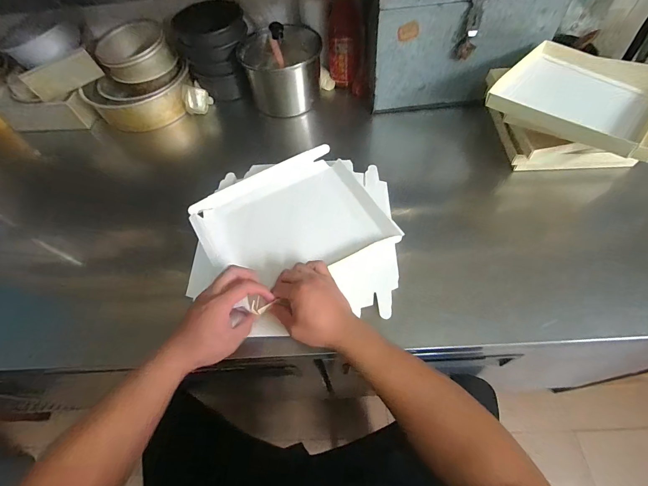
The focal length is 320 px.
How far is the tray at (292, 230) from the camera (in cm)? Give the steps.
Edge pixels: (195, 233), (403, 233)
True span ≈ 37.2 cm
Span in the image = 403 − 195 = 208 px
Distance = focal length × true span / span in the image = 320 × 37.2 / 208 = 57.2 cm
